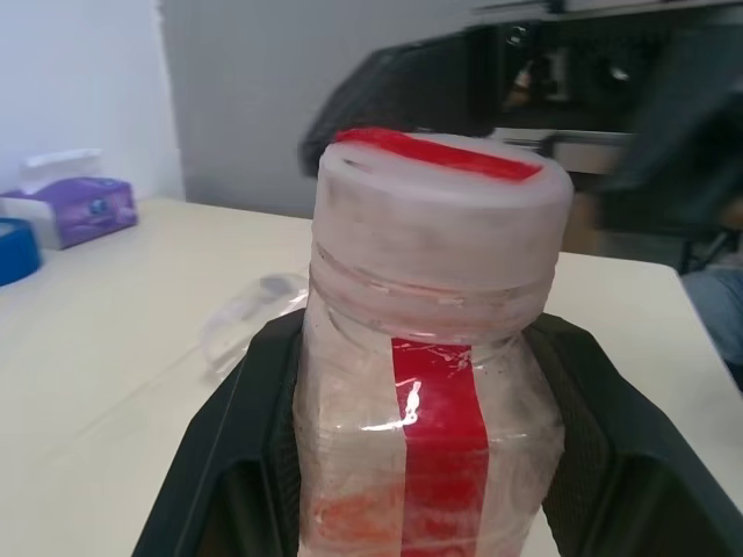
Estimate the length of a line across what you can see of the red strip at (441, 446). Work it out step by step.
Physical span ~ 1.1 cm
Endpoints: (408, 448), (488, 445)
Span in the image = sqrt((488 - 408)**2 + (448 - 445)**2) = 80 px
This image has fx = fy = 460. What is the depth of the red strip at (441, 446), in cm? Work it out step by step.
Depth = focal length * physical span / span in the image = 460 * 1.1 / 80 = 6.3 cm
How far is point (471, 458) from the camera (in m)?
0.062
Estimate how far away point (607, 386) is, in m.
0.066
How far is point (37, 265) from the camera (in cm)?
49.1
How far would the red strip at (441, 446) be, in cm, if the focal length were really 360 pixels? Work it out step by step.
Depth = focal length * physical span / span in the image = 360 * 1.1 / 80 = 5.0 cm
